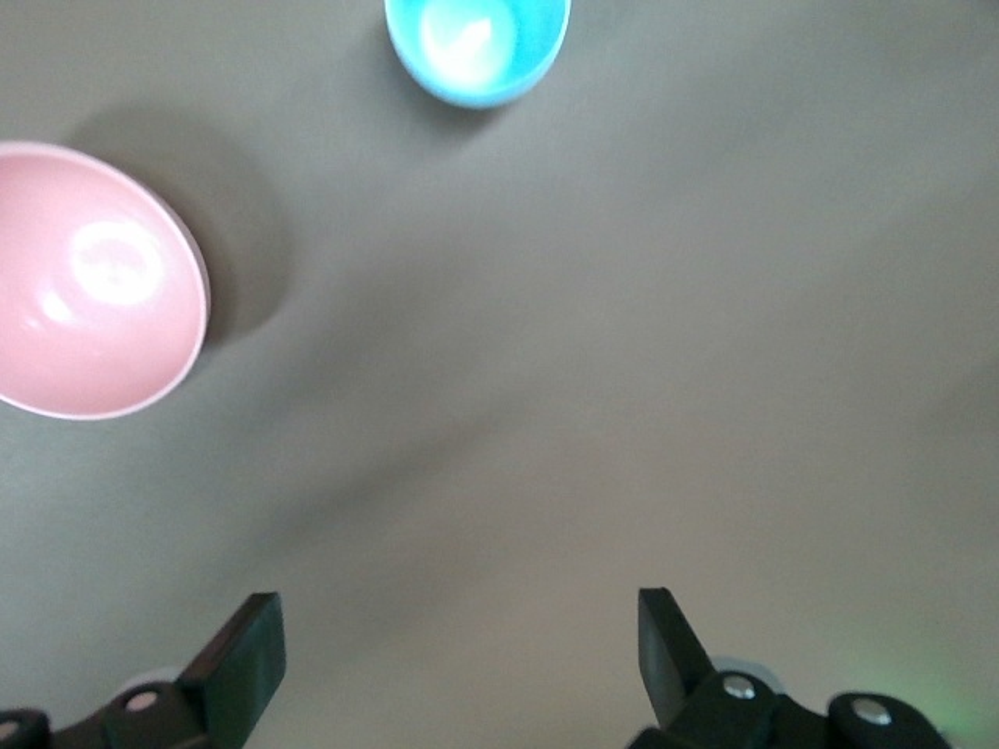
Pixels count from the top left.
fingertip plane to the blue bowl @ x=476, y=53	18.1 centimetres
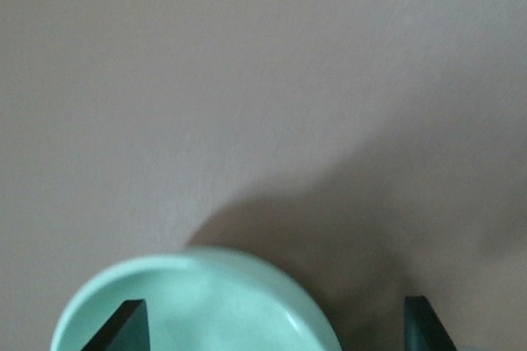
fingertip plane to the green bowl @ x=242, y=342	4.7 centimetres
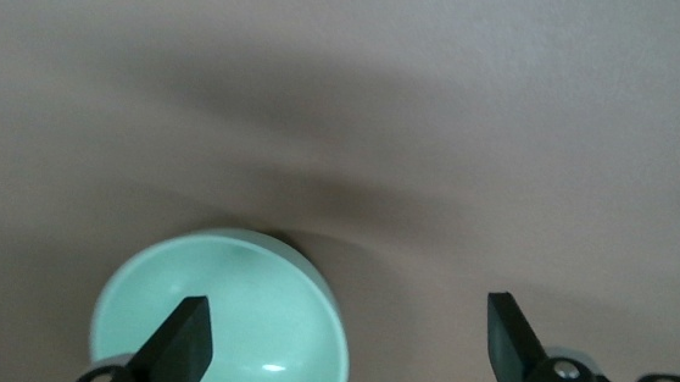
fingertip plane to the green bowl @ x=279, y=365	11.6 centimetres
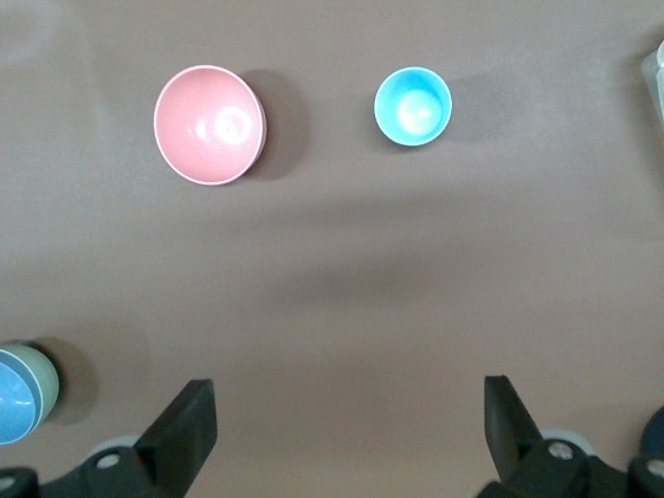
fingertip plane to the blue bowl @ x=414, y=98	38.1 centimetres
